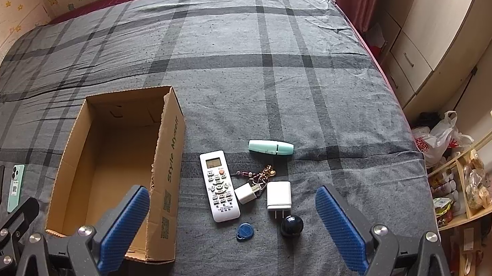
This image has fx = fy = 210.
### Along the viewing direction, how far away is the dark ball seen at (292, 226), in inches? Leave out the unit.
11.7

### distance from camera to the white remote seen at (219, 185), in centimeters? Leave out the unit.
36.3

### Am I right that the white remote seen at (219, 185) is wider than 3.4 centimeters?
yep

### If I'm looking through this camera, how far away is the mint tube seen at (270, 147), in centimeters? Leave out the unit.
39.7

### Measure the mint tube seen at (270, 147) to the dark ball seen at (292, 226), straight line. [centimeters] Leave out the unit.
15.6

